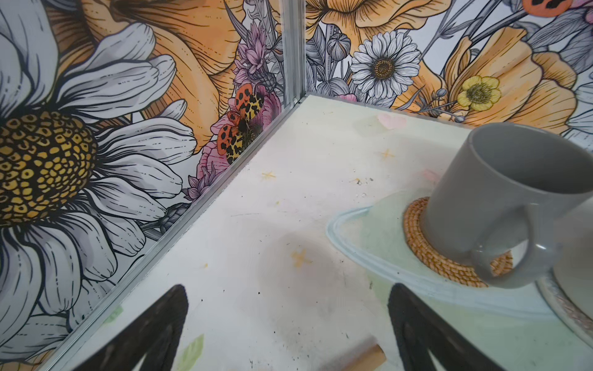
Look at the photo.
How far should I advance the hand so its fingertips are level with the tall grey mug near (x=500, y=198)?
68 mm

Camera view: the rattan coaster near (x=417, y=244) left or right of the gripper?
right

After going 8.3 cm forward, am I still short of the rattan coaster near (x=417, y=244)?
yes

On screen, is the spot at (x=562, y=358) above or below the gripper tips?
below

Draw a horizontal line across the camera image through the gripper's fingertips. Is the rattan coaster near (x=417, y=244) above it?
yes

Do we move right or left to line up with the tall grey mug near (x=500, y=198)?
right

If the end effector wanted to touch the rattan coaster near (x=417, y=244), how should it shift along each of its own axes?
right 150 mm; down 83 mm; forward 119 mm

